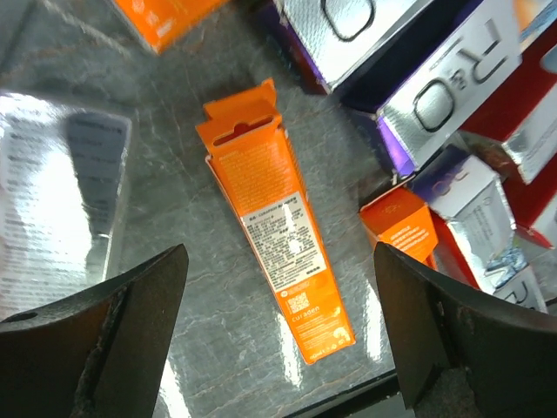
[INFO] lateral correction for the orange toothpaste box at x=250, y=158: Left: 0.6 inches
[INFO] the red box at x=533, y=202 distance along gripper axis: 3.3 inches
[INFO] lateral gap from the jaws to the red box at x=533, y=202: Right: 7.4 inches
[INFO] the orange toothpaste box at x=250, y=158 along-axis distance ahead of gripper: 1.7 inches
